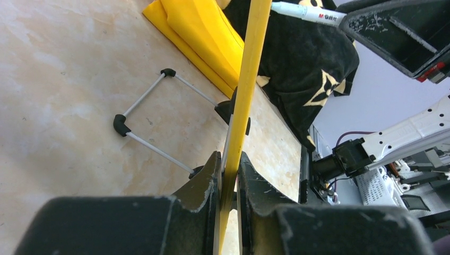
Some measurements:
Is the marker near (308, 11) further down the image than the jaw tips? Nope.
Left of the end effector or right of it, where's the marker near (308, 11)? My answer: right.
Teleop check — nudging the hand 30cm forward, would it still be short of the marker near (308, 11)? nope
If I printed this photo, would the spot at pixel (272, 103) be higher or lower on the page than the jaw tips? The spot at pixel (272, 103) is higher in the photo.
